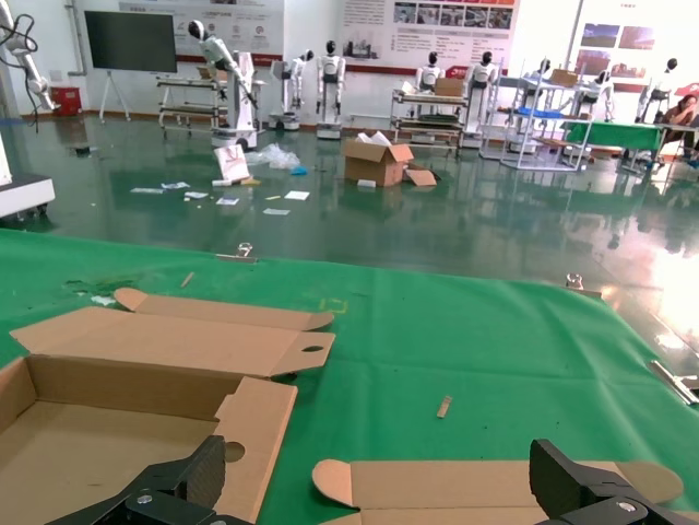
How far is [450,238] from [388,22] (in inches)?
148.18

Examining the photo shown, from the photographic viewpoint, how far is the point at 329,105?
227.07 inches

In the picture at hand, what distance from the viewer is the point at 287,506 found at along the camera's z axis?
331mm

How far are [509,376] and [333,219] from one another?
2.840 meters

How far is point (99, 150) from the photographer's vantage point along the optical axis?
456.5cm

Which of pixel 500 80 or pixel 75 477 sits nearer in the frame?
pixel 75 477

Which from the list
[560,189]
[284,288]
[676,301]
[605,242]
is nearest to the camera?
[284,288]

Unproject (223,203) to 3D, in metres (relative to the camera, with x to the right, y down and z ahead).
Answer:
(-1.026, -0.490, 3.418)

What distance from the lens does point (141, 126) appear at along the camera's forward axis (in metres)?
5.785

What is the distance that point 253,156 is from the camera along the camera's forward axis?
15.298 ft

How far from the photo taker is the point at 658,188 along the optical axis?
4.637 meters

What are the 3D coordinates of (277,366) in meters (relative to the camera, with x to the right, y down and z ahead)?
(-0.074, 0.102, 0.432)

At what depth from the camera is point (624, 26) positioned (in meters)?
5.048

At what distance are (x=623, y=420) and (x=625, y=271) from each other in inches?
106.50

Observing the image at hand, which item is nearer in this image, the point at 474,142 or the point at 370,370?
the point at 370,370

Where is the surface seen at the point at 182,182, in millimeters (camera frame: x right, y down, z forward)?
(-1505, -742, 3803)

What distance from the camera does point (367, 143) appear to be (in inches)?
159.82

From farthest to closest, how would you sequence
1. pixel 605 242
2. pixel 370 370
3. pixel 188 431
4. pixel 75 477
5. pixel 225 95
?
pixel 225 95, pixel 605 242, pixel 370 370, pixel 188 431, pixel 75 477

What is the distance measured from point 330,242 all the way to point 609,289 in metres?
1.737

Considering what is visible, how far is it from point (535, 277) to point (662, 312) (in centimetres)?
66.0

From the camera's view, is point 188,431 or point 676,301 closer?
point 188,431

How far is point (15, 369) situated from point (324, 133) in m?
5.811

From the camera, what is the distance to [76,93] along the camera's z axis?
571.7cm
